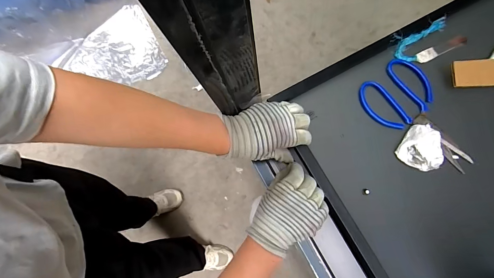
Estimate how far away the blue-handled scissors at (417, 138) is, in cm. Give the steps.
Edges: (386, 65), (464, 174)
Actual span parallel to the image plane ~ 21.6 cm
Span in pixels = sqrt((464 - 386)**2 + (174 - 65)**2) = 134 px
Focal length ~ 260 px
Depth = focal length * actual span / span in pixels = 260 * 21.6 / 134 = 41.9 cm
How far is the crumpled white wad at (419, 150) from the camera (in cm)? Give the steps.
Edges: (394, 152), (442, 152)
Actual span parallel to the image plane ~ 7.3 cm
Span in pixels = 442 - 394 = 48 px
Depth = focal length * actual span / span in pixels = 260 * 7.3 / 48 = 39.5 cm
